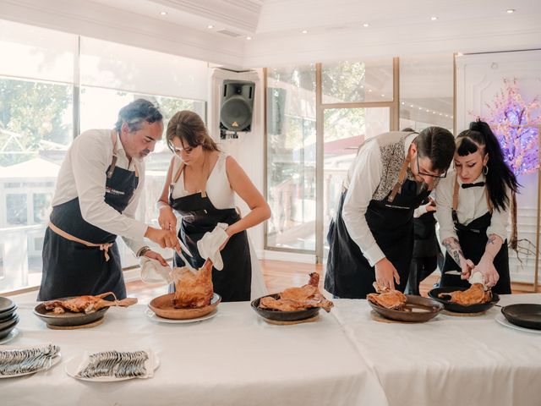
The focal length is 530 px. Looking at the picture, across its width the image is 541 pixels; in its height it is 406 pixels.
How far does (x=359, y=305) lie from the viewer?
2.05 meters

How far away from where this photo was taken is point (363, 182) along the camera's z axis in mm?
2297

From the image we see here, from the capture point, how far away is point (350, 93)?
21.2 feet

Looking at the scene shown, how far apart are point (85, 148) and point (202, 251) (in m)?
0.67

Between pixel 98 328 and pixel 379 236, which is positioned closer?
pixel 98 328

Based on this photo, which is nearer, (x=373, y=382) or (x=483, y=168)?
(x=373, y=382)

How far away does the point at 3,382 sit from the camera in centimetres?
136

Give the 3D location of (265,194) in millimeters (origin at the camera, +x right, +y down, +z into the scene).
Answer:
(-62, -107, 7043)

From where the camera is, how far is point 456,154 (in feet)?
7.72

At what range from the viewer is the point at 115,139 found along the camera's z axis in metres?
2.33

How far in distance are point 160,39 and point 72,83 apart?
1135 mm

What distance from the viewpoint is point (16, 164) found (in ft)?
15.6

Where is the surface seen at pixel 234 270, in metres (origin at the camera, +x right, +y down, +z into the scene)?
(-0.17, 0.32, 2.51)

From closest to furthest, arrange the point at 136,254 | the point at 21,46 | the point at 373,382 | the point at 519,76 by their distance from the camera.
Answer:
the point at 373,382, the point at 136,254, the point at 21,46, the point at 519,76

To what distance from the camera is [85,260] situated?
7.79ft

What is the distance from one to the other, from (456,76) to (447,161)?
4207 millimetres

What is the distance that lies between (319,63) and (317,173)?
1.37 metres

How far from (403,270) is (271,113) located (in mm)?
4647

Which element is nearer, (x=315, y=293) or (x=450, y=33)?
(x=315, y=293)

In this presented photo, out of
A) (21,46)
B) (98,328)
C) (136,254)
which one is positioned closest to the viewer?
(98,328)

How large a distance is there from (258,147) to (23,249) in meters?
3.23

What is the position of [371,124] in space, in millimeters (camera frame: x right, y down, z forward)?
(1216, -941, 6379)

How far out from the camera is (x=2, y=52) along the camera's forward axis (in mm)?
4473
